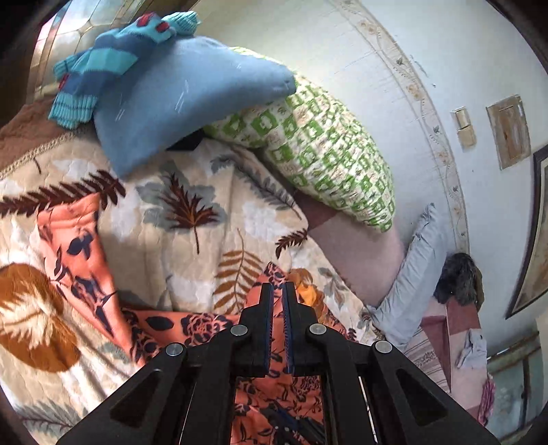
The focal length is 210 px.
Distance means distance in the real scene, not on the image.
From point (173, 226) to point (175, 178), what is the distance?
0.247ft

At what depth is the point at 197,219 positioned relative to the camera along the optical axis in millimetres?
324

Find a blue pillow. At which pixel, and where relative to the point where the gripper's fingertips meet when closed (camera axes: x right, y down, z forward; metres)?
(178, 99), offset (-0.123, -0.199, 0.084)

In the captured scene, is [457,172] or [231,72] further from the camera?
[457,172]

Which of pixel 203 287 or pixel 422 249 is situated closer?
pixel 203 287

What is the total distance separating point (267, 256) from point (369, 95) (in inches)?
23.00

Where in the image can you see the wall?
[445,68]

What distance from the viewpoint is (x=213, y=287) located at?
0.296 m

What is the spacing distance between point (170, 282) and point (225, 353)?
0.225 meters

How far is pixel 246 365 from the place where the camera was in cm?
6.3

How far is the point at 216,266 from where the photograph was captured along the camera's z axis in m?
0.319

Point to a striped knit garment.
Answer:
(113,62)

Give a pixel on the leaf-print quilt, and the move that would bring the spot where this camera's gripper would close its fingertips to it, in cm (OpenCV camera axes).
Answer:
(192, 219), offset (-13.0, -5.3, 18.5)

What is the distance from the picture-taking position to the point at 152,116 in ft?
0.694

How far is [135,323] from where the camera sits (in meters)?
0.188

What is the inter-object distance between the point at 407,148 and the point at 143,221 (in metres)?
0.772

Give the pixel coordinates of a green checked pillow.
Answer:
(329, 147)

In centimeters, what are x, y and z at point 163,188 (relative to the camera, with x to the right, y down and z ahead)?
(-16.5, -6.2, 28.0)

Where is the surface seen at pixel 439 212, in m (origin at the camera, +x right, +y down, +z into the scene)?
(0.667, -0.080, 0.715)

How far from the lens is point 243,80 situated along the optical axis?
240 millimetres

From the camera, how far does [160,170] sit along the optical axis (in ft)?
0.922

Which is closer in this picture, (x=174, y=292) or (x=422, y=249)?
(x=174, y=292)
